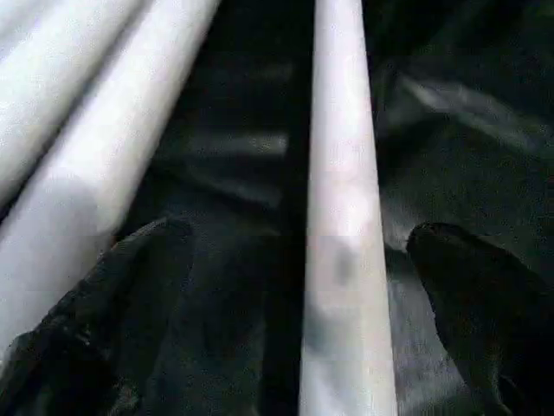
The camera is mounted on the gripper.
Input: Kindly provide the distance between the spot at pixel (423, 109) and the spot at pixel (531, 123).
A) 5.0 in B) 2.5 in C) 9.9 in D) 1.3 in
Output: B)
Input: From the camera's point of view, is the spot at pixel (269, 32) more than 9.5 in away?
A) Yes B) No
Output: B)
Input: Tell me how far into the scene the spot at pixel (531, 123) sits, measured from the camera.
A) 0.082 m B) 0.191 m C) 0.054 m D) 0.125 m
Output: B)
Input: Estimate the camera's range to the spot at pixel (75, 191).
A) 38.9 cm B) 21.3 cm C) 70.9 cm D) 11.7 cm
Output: D)
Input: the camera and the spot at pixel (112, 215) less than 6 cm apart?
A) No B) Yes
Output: A)
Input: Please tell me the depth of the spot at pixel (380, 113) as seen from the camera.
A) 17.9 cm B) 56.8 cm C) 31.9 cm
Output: A)
